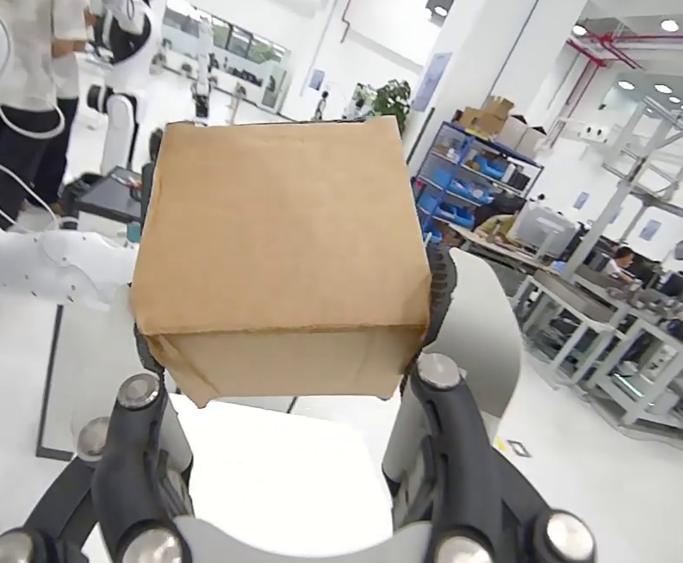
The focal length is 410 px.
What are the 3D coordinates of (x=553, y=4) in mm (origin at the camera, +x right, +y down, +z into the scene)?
(2357, -3091, 4641)

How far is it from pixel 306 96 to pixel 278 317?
7077mm

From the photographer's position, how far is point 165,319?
95mm

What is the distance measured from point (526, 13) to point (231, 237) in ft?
18.966

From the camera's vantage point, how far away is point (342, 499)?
80.4cm

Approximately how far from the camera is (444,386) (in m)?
0.086

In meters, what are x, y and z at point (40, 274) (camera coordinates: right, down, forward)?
(-0.331, -0.007, 0.431)

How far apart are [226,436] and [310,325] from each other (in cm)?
81.2

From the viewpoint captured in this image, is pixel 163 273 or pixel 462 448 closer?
pixel 462 448

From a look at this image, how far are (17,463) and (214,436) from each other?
3.183ft

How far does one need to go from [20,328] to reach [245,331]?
2.203 meters

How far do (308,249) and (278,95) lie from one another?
7055mm

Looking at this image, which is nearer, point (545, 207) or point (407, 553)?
point (407, 553)

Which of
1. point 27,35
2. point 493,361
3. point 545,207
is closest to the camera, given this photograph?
point 493,361

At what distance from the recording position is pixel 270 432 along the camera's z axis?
872 mm

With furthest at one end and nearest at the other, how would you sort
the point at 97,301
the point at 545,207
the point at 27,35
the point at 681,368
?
the point at 545,207 → the point at 681,368 → the point at 27,35 → the point at 97,301

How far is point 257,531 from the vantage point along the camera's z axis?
0.668 meters

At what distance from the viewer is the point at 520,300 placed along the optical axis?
4.371 metres

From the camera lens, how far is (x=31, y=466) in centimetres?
127.4

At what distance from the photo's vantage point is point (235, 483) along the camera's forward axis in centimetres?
72.9

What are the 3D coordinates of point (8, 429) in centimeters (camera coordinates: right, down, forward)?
(-116.5, 52.0, 134.0)

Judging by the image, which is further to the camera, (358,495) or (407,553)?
(358,495)

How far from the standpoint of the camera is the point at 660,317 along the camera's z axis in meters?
3.567
